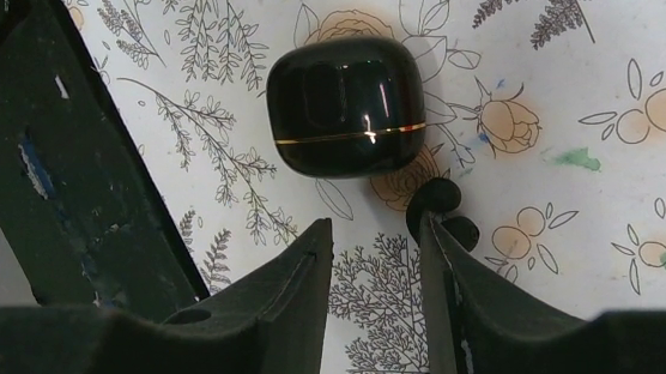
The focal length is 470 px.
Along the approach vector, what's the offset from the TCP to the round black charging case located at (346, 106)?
I'd say 25 mm.
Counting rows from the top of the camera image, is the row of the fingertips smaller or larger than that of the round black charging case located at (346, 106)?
The row number is larger for the fingertips.
